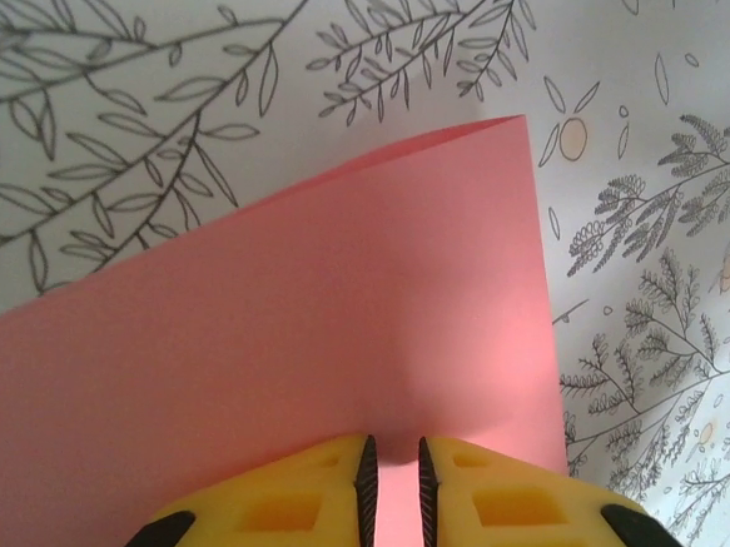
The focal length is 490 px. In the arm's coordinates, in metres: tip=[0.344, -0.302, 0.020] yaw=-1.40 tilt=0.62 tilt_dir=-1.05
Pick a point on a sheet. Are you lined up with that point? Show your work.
Sheet: pixel (297, 303)
Going straight down, the gripper lands at: (393, 453)
Gap right in the image ~ -0.018 m
Gap up in the image ~ 0.035 m
Image right, in the arm's axes = (cos(yaw), sin(yaw)) = (cos(-1.40), sin(-1.40)) = (0.170, -0.985)
Image up, in the arm's axes = (-sin(yaw), cos(yaw)) = (0.985, 0.170)
Move = gap right * image right + gap up * image up = -0.018 * (0.170, -0.985) + 0.035 * (0.985, 0.170) = (0.031, 0.024) m
New position = tip + move = (0.344, -0.302) + (0.031, 0.024) = (0.375, -0.278) m
Length of the move = sqrt(0.031**2 + 0.024**2) = 0.039 m
Lined up (within 0.02 m)? 0.039 >= 0.02, so no
